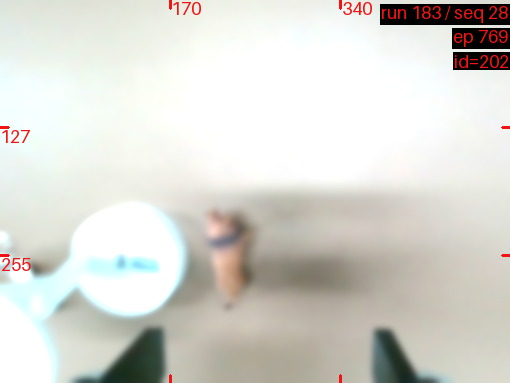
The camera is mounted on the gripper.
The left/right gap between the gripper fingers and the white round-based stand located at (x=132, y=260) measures 6.6in to the left.
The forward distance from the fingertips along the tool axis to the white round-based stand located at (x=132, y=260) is 8.9in.
